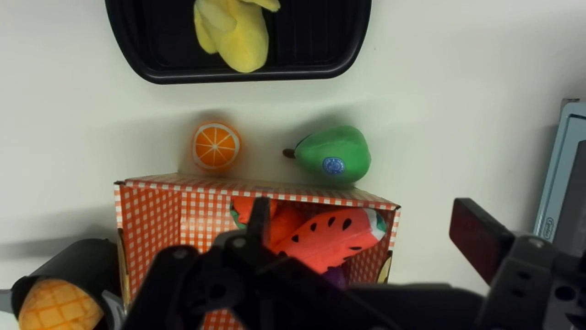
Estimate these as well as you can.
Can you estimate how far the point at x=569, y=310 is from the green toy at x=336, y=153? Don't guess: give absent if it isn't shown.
24.1 cm.
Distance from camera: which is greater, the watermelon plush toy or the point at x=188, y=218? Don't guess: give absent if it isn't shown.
The point at x=188, y=218.
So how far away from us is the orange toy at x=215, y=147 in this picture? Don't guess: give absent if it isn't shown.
35.5 cm.
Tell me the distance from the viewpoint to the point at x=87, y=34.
36.1 cm.
